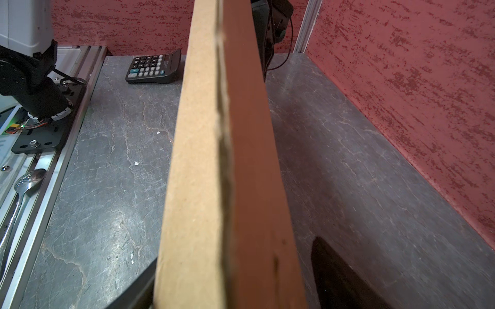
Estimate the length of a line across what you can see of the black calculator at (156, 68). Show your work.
Physical span: about 14.4 cm
Edges: (126, 74), (179, 65)
Span in pixels = sqrt((179 - 126)^2 + (74 - 65)^2) = 54 px
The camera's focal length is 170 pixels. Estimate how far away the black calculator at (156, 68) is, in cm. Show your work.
Distance from the camera = focal length * physical span / span in pixels = 170 * 14.4 / 54 = 45.3 cm
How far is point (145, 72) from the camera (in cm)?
47.7
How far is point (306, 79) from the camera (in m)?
0.593
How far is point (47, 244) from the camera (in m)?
0.242
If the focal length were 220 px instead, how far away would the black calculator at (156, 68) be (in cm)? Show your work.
Distance from the camera = focal length * physical span / span in pixels = 220 * 14.4 / 54 = 58.7 cm
